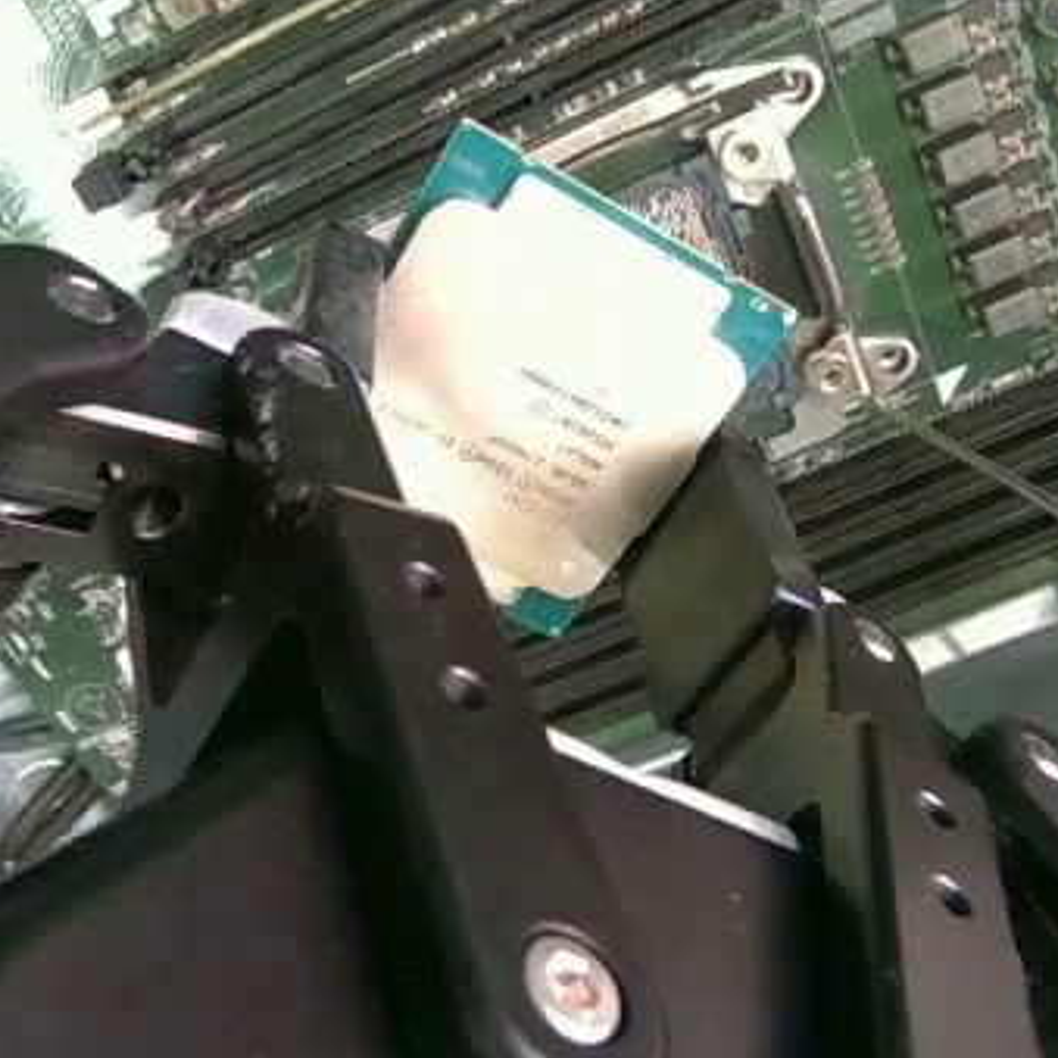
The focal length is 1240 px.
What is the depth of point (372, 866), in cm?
6.9
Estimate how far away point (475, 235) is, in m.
0.14
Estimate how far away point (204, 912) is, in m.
0.06
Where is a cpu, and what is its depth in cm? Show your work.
Location: (585, 385)
Opposite edges: (380, 302), (680, 480)
Size in the image = sqrt((680 - 380)^2 + (480 - 302)^2) = 349 px
Physical size ≈ 4.2 cm
Distance = focal length * physical size / size in the image = 1240 * 4.2 / 349 = 14.9 cm
